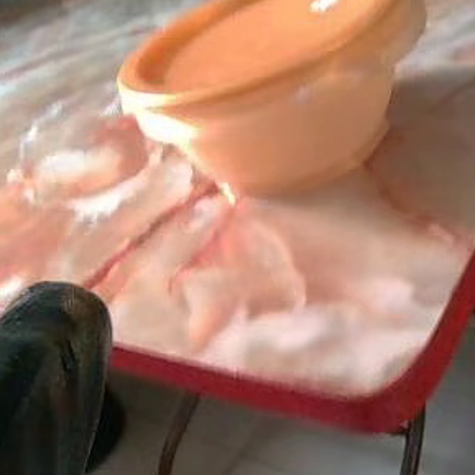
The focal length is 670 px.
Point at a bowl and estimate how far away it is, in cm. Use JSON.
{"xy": [265, 83], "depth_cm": 22.1}
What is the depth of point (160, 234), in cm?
28.1
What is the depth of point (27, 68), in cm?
58.0
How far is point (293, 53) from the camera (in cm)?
22.1
